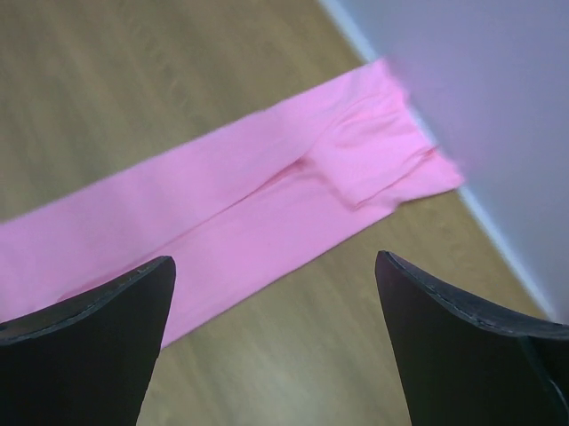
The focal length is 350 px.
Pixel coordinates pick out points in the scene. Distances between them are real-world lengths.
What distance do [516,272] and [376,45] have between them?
0.431m

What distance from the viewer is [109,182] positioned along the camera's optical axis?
1.473 feet

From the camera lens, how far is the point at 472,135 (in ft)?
1.698

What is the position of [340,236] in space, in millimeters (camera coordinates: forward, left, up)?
(489, -75, -29)

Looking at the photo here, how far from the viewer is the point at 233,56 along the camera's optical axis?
21.64 inches

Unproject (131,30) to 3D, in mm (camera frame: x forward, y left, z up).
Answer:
(529, 236, 282)

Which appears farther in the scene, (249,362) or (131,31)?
(131,31)

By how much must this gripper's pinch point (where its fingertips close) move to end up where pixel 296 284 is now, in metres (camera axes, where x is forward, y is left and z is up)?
(0.309, -0.019, -0.071)

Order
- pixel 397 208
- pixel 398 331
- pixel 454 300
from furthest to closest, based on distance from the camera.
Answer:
1. pixel 397 208
2. pixel 398 331
3. pixel 454 300

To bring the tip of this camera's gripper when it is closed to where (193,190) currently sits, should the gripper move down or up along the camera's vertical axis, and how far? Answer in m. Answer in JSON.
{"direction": "up", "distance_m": 0.053}

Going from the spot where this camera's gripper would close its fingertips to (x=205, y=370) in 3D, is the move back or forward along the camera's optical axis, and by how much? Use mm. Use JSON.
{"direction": "forward", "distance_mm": 258}

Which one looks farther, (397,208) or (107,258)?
(397,208)

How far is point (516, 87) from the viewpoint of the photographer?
1.415 ft

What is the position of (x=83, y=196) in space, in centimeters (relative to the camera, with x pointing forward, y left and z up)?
(43.8, 25.5, 2.4)

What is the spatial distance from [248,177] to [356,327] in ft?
0.815

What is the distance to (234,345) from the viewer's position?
0.421 meters

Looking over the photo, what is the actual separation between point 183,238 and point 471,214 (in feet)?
1.427

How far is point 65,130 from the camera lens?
1.515 feet

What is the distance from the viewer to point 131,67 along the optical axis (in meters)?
0.509

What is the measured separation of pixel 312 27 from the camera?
0.601 metres

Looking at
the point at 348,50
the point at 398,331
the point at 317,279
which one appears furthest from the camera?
the point at 348,50

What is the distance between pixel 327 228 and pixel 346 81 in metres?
0.251

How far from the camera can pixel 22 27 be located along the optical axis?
1.625ft

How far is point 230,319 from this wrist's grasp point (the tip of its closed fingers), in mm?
307

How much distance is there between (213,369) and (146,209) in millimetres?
214

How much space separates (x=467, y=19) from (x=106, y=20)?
51.3 centimetres

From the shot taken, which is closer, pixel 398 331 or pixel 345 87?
pixel 398 331
